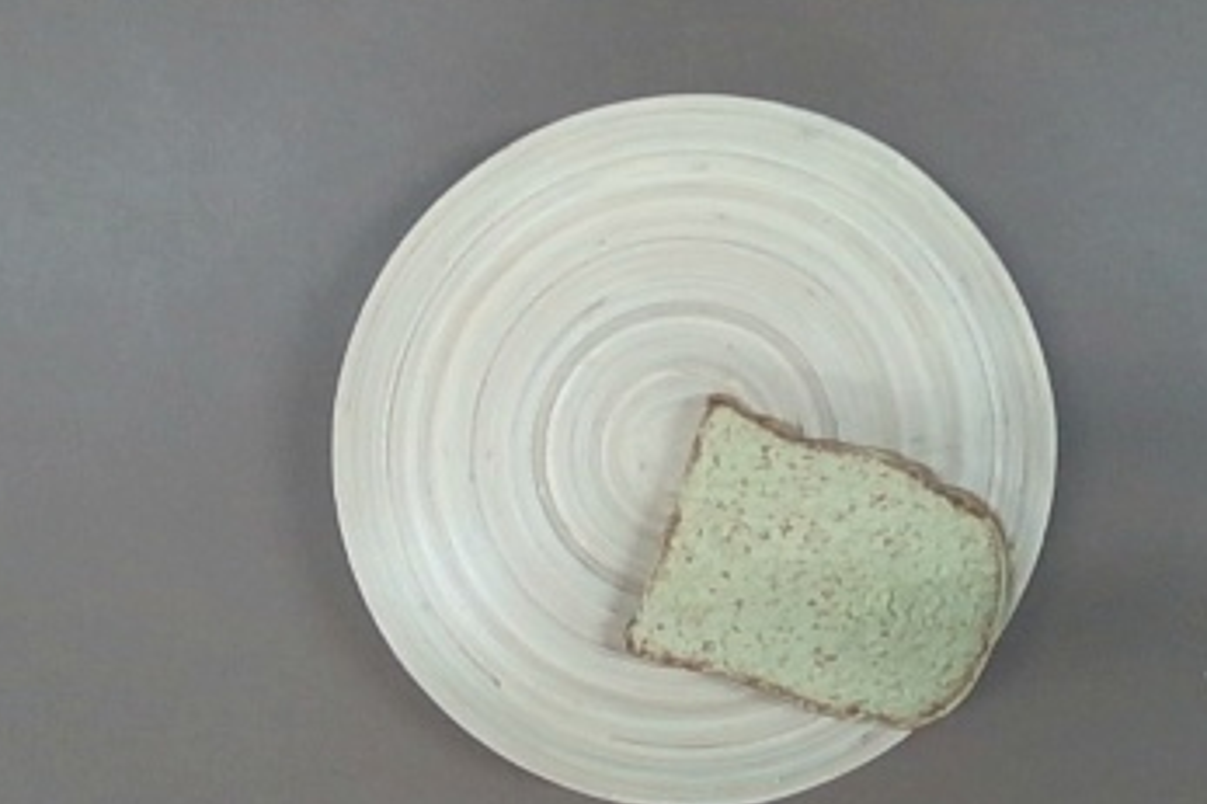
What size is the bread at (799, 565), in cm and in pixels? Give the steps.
Physical size ~ 13.9 cm
Edges: (674, 523), (993, 632)
Size in pixels = sqrt((993 - 674)**2 + (632 - 523)**2) = 337 px
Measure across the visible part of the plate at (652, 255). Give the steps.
Physical size ~ 30.7 cm
Edges: (458, 722), (920, 170)
Size in pixels = sqrt((920 - 458)**2 + (722 - 170)**2) = 720 px
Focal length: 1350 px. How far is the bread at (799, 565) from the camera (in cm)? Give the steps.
Distance from the camera = focal length * physical size / size in pixels = 1350 * 13.9 / 337 = 55.7 cm
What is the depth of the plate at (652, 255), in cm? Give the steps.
Distance from the camera = focal length * physical size / size in pixels = 1350 * 30.7 / 720 = 57.6 cm
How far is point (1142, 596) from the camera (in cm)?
61.3
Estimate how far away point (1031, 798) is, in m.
0.624
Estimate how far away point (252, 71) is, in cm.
59.2
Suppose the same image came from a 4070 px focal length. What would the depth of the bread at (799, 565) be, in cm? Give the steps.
Distance from the camera = focal length * physical size / size in pixels = 4070 * 13.9 / 337 = 167.9 cm
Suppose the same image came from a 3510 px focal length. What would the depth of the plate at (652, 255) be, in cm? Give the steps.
Distance from the camera = focal length * physical size / size in pixels = 3510 * 30.7 / 720 = 149.7 cm
